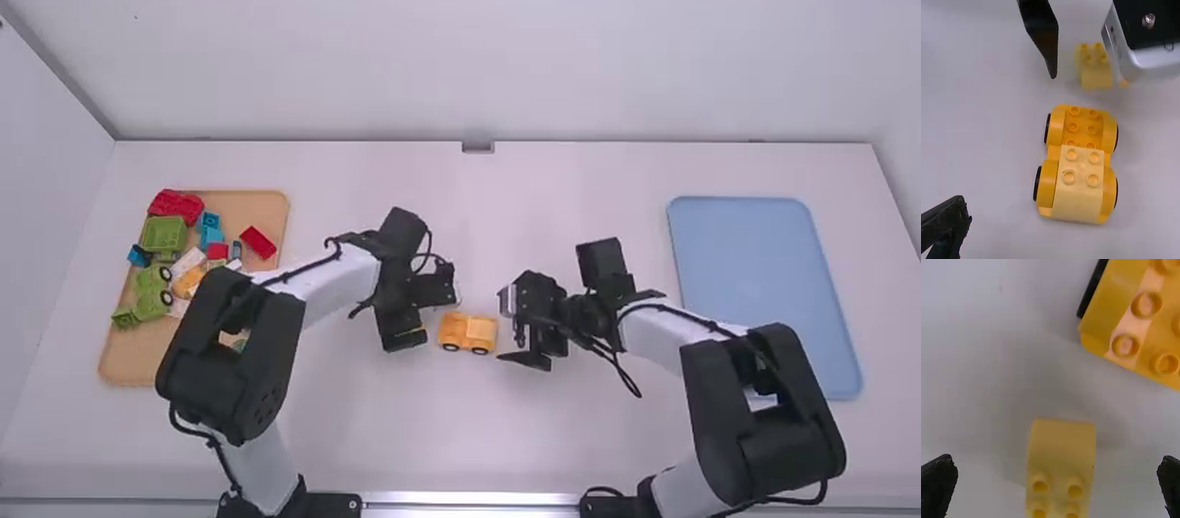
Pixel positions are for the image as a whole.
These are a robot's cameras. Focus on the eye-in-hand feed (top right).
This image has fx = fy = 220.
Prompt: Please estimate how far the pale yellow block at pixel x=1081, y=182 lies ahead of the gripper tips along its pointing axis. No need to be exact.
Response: 48 mm

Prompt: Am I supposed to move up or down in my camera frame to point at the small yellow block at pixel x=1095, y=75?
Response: Up

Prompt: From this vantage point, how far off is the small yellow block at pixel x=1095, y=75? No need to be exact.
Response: 228 mm

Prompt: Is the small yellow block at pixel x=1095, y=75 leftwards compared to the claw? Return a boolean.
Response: False

